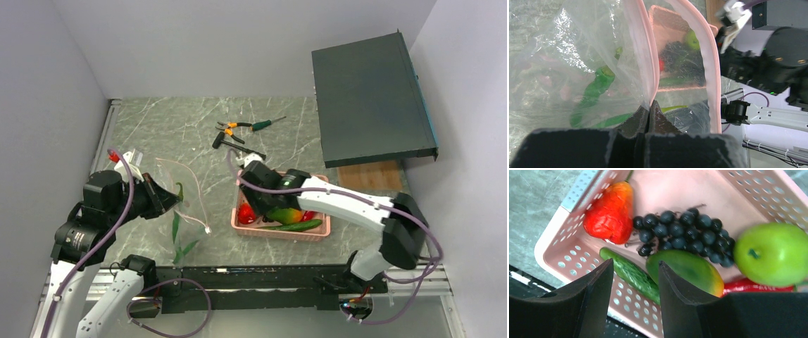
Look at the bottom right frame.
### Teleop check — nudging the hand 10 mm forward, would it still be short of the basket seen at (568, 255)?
yes

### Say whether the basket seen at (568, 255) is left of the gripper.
yes

